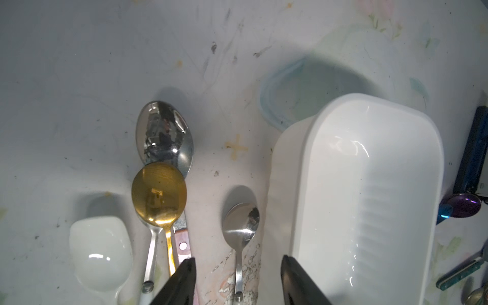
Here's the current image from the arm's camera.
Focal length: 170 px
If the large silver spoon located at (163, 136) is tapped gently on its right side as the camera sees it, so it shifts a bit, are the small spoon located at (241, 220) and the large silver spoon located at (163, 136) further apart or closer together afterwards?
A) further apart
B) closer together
A) further apart
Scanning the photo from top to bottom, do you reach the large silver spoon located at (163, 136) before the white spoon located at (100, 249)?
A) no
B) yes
B) yes
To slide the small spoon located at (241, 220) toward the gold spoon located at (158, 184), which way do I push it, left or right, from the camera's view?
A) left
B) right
A) left
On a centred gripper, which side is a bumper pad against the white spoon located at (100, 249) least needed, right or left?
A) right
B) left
A) right
